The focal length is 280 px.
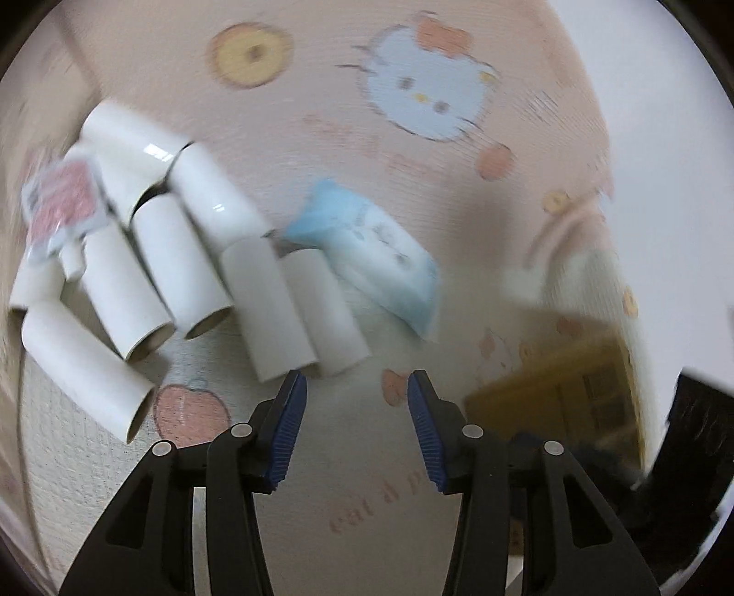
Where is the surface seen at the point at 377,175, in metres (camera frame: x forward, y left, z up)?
(0.294, -0.017, 0.149)

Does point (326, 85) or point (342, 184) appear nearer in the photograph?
point (326, 85)

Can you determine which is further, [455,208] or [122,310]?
[455,208]

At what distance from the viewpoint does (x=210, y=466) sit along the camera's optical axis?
5.9 cm

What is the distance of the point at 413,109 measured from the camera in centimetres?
25.0

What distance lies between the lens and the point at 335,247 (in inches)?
9.30

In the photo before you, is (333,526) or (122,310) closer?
(122,310)

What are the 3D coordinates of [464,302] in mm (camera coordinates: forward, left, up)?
(393, -149, 7)

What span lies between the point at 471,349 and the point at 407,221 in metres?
0.191

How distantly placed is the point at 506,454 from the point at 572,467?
2.3cm

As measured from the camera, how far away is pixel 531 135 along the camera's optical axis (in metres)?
0.312

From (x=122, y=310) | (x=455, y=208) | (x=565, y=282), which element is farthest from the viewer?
(x=565, y=282)

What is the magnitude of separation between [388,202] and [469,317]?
199mm

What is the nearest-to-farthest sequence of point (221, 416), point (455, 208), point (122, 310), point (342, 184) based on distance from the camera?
1. point (122, 310)
2. point (221, 416)
3. point (342, 184)
4. point (455, 208)

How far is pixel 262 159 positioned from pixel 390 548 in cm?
37.3

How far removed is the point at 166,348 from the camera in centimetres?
16.0

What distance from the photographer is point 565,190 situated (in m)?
0.422

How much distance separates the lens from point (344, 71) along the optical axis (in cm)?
19.1

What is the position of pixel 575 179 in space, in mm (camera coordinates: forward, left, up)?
(401, -426, 257)

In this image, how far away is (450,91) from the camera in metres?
0.240

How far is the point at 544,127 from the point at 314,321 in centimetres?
44.1

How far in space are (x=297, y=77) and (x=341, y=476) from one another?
33.8cm

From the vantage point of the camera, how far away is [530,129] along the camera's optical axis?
30.2 centimetres
